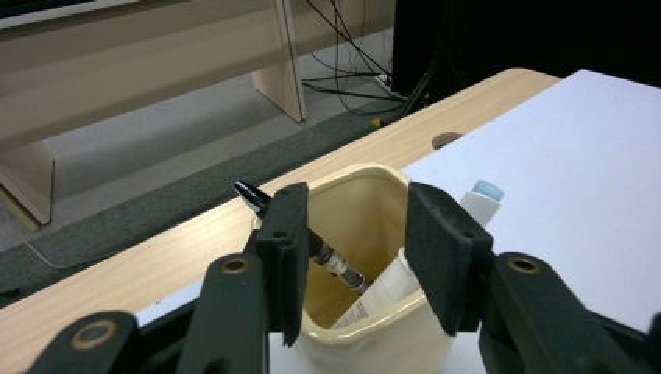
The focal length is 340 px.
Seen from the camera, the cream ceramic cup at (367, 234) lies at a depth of 208 mm.
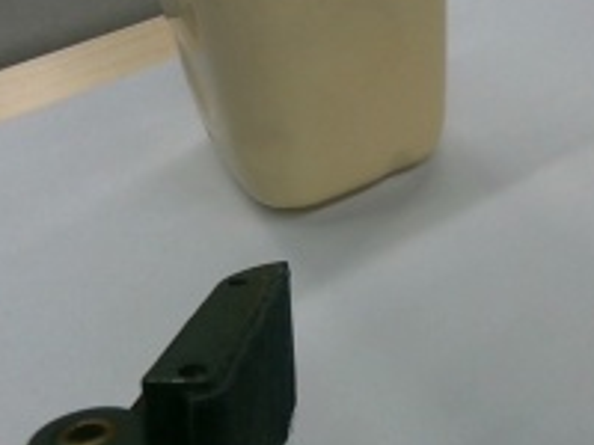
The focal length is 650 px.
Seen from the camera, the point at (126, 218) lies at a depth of 267 mm.
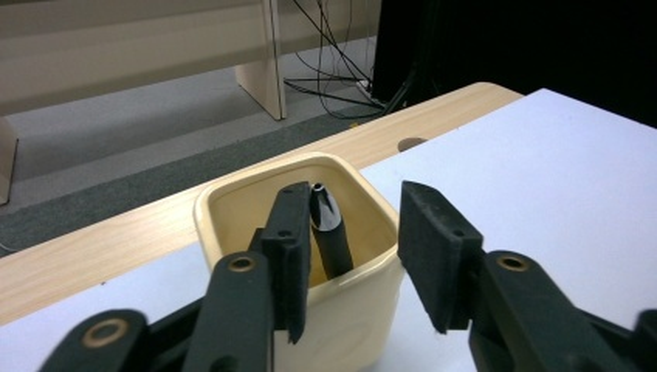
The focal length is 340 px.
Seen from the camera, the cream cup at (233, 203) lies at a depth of 177 mm.
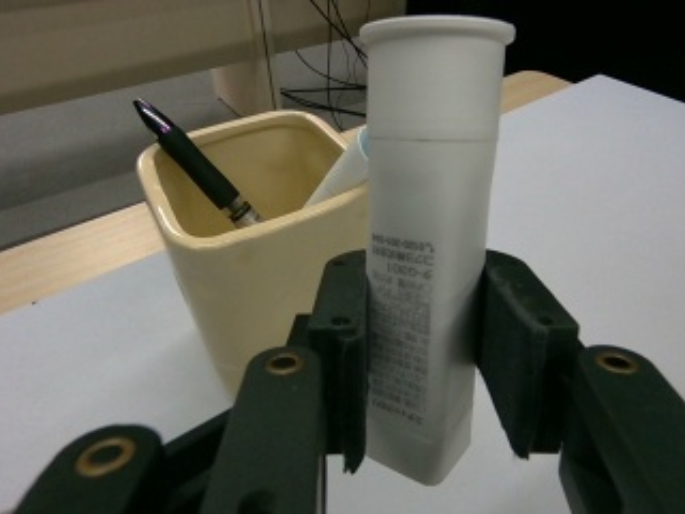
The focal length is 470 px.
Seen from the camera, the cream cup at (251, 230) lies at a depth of 160 mm.
